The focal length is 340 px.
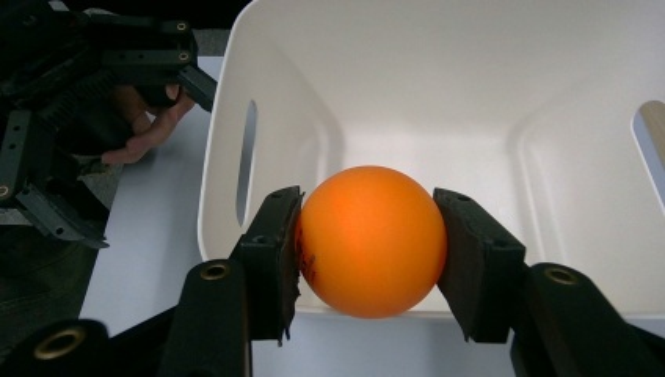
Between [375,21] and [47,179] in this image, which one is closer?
[47,179]

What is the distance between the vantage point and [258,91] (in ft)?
0.721

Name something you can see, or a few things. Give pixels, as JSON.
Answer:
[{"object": "orange ball", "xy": [369, 239]}]

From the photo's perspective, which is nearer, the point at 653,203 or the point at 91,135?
the point at 653,203

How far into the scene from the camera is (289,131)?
0.280 meters

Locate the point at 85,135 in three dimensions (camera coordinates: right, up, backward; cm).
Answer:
(-17.3, 3.7, -23.7)

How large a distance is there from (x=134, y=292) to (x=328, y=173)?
0.621 feet

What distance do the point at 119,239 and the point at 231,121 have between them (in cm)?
19.1

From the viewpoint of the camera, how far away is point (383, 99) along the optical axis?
289mm

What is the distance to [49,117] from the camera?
0.606ft

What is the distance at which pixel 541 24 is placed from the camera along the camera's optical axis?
0.222 metres

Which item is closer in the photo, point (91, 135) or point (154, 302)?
point (91, 135)

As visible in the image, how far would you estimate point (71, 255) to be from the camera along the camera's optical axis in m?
0.459

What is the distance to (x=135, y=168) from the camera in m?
0.321

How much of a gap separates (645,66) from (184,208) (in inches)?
14.12

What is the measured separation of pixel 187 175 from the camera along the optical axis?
31.8 centimetres

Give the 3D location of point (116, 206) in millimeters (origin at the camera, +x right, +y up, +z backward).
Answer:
(-195, -16, -307)

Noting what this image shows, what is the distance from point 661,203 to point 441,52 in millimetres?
167
